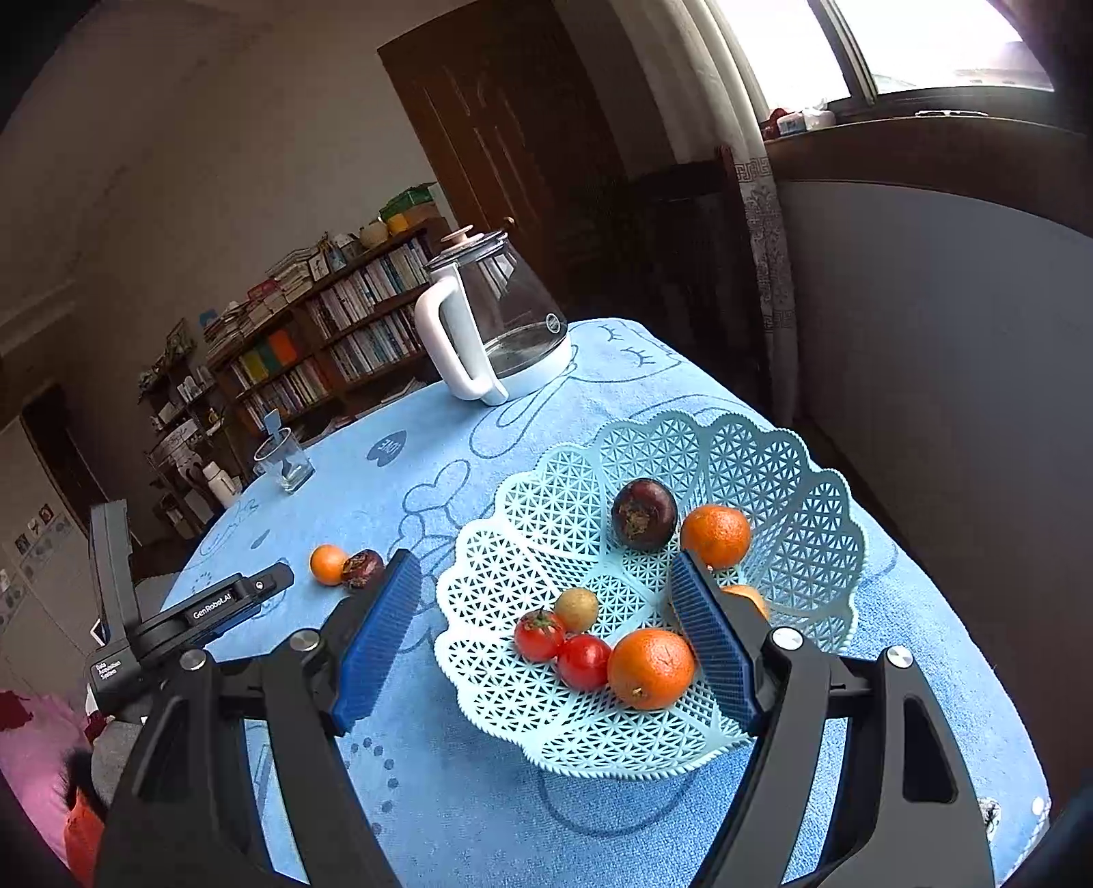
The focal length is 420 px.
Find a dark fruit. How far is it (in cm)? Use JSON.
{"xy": [643, 513], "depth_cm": 23.5}
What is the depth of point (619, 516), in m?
0.244
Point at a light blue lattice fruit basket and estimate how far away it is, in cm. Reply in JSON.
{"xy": [548, 537], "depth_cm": 26.2}
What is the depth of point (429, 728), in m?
0.193
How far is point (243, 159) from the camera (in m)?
1.396
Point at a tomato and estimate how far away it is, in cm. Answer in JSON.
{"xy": [540, 633], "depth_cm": 19.1}
